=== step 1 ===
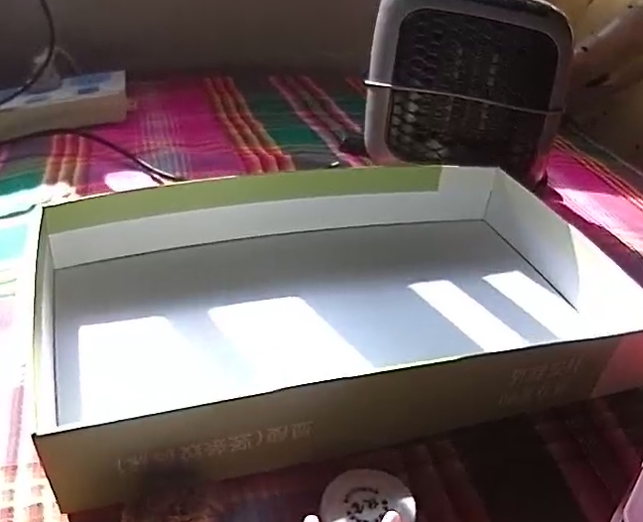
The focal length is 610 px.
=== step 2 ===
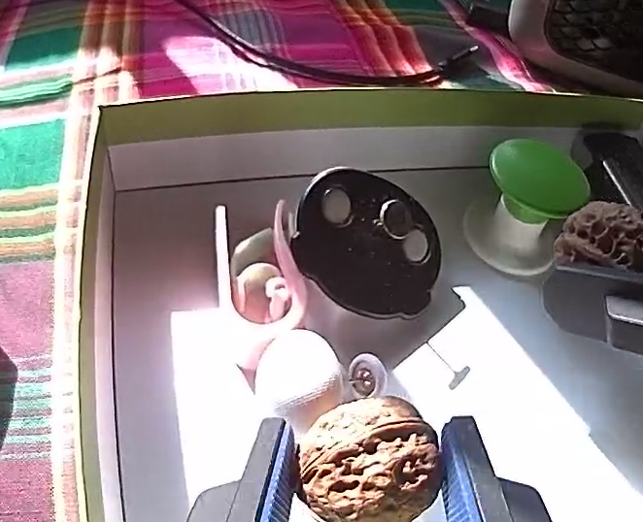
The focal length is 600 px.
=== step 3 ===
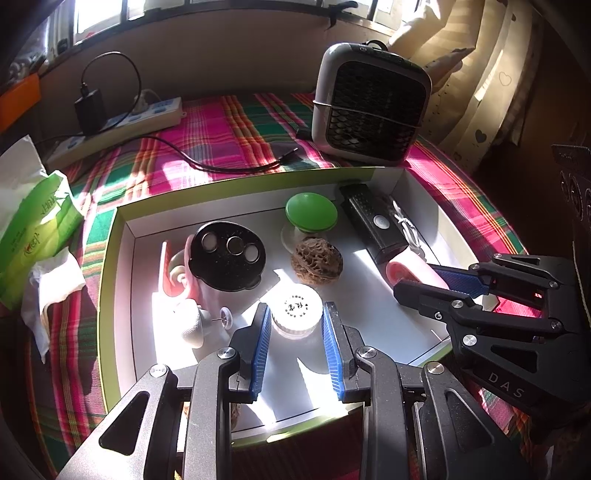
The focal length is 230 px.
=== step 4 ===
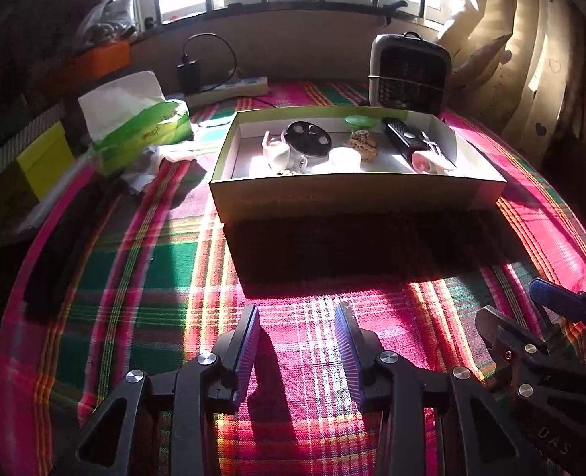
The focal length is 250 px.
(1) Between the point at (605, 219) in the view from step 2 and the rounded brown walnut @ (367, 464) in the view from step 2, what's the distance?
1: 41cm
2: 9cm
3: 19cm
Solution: 2: 9cm
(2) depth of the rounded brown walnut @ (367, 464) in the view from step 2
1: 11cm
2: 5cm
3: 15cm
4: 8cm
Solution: 1: 11cm
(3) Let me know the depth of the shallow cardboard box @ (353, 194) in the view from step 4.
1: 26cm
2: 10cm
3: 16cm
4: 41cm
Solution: 3: 16cm
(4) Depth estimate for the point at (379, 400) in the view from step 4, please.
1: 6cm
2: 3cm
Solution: 1: 6cm
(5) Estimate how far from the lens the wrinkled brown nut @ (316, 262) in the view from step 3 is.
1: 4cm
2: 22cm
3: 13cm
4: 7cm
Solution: 3: 13cm
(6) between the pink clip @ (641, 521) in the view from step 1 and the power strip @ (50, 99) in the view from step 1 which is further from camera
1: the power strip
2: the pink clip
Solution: 1: the power strip
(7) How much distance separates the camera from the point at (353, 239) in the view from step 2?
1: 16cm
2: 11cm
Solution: 1: 16cm
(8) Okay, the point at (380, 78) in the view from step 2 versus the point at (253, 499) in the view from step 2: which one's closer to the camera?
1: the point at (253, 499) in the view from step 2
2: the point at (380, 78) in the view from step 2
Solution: 1: the point at (253, 499) in the view from step 2
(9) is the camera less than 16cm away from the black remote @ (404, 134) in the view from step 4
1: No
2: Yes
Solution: 1: No
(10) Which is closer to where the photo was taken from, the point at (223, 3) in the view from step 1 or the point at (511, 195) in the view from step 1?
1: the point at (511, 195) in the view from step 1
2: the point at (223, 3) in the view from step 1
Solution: 1: the point at (511, 195) in the view from step 1
